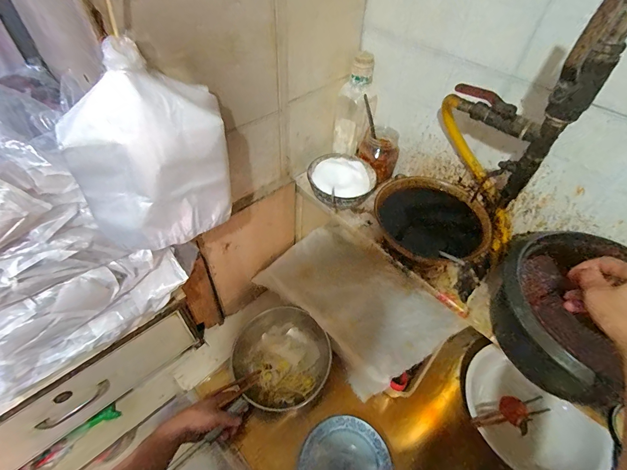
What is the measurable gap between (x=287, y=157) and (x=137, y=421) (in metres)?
0.805

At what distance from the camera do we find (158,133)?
405 mm

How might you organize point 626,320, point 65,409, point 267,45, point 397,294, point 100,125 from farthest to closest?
point 397,294 > point 65,409 > point 267,45 > point 100,125 > point 626,320

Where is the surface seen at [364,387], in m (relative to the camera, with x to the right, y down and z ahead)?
(0.109, 0.329, 0.695)

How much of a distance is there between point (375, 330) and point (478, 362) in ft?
0.742

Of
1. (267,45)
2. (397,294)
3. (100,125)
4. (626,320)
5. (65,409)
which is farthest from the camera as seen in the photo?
(397,294)

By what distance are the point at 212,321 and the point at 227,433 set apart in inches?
11.22

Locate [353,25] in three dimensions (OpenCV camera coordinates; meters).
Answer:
(0.077, -0.402, 0.620)

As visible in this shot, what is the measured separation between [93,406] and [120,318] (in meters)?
0.234

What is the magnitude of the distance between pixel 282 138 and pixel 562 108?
1.499ft

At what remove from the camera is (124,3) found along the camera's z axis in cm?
36.7

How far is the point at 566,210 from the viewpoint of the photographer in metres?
0.547

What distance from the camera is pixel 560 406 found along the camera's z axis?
689mm

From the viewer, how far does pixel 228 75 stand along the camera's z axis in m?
0.507

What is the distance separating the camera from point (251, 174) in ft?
2.083

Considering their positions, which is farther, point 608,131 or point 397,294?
point 397,294

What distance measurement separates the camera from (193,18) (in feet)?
1.406

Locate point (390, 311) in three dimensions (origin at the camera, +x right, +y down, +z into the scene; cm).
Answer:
(18.5, 18.4, 78.1)

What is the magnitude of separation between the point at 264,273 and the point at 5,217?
520 millimetres

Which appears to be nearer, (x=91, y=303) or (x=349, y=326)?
(x=91, y=303)

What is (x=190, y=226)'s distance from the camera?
48.0 cm

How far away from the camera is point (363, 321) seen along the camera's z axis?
0.767 meters
